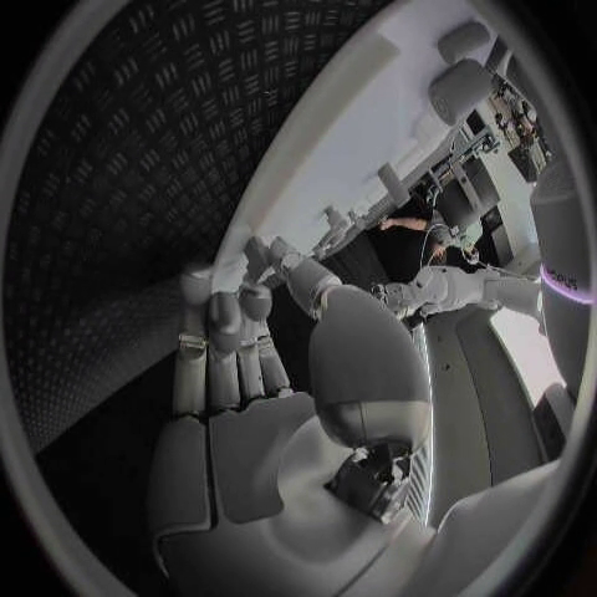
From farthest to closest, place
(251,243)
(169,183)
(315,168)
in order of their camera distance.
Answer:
(251,243), (315,168), (169,183)

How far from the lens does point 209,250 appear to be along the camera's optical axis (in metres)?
0.10

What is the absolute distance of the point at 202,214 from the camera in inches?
2.98

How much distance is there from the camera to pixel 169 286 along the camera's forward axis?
0.10 metres

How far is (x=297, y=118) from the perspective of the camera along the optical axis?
0.186ft

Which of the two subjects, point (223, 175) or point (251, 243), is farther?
point (251, 243)

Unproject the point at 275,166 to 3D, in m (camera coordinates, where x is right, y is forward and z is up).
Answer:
(-0.009, 0.071, 0.051)

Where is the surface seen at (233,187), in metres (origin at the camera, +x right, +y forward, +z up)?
(-0.031, 0.077, 0.046)

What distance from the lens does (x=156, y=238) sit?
0.06 metres

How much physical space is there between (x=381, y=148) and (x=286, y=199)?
8.2 cm

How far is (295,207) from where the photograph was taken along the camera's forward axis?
0.10 metres

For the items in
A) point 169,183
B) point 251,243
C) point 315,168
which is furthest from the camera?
point 251,243

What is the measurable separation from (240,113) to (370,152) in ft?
0.29

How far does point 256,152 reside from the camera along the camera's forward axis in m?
0.07

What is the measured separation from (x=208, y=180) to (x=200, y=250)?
0.146ft

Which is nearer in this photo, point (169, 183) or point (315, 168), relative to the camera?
point (169, 183)

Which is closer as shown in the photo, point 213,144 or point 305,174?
point 213,144

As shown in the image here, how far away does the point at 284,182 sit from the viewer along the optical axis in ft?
0.24

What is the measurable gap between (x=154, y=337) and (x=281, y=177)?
0.562ft

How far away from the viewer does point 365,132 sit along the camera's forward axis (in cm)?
6.8

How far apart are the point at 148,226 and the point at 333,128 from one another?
87 millimetres

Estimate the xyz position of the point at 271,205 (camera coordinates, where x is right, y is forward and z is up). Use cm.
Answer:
(-1.2, 8.4, 3.9)
